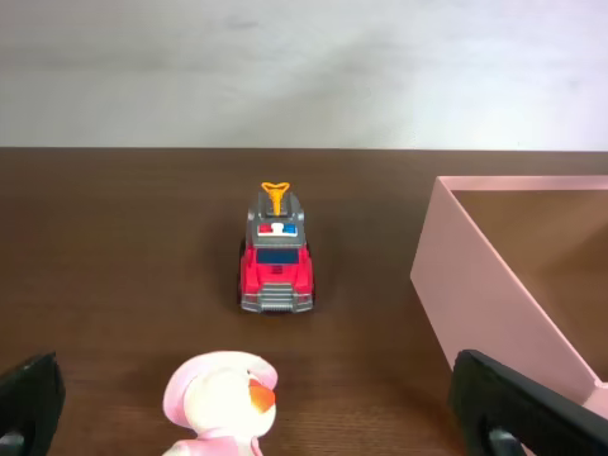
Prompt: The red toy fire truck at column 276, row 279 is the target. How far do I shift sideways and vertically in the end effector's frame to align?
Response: 1.3 centimetres right, 10.6 centimetres down

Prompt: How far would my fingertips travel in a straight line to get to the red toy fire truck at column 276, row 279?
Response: 23.0 centimetres

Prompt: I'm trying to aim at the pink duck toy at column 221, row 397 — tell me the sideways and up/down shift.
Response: 2.1 centimetres left, 11.3 centimetres down

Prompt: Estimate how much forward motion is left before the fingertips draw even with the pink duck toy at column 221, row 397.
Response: 9.4 centimetres

